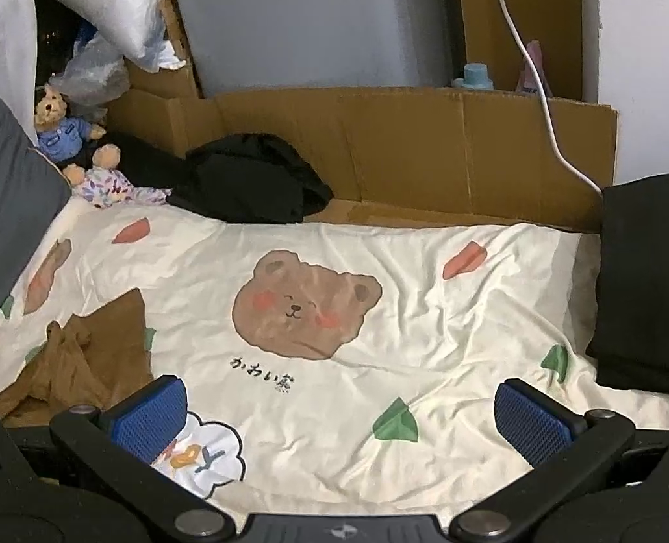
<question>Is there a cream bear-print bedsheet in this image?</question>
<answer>Yes.</answer>
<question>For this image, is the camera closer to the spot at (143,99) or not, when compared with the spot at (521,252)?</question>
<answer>No.</answer>
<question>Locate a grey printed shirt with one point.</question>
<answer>I don't see the grey printed shirt anywhere in the frame.</answer>
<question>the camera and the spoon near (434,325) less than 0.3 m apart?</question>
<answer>I can't spot any spoon.</answer>
